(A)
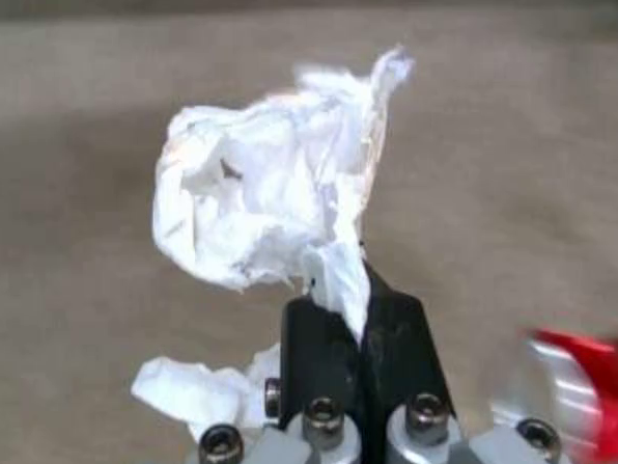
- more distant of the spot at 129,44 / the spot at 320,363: The spot at 129,44
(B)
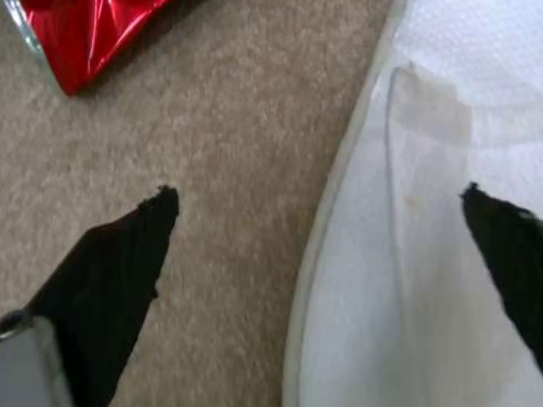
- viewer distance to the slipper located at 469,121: 145 millimetres
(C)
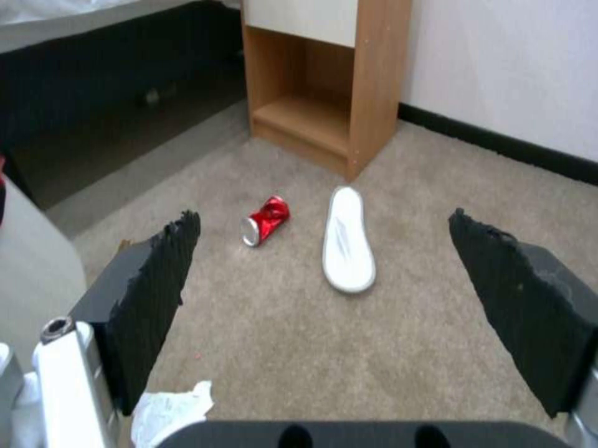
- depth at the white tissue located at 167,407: 461 millimetres
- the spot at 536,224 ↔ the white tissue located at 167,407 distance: 843 millimetres
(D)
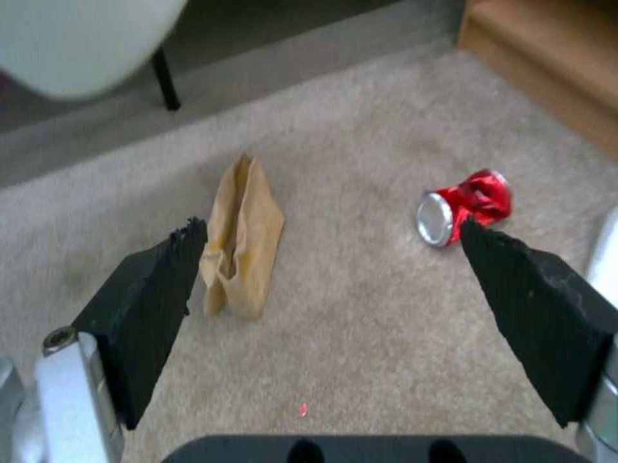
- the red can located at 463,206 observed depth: 398 millimetres
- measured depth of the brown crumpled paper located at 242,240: 372 millimetres
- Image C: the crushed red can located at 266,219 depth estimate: 704 millimetres
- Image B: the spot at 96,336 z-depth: 80 millimetres
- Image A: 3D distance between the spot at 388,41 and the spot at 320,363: 414 millimetres
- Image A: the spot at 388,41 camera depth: 486 millimetres
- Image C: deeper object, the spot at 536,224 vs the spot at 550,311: The spot at 536,224
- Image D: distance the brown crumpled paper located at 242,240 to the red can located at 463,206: 279 millimetres
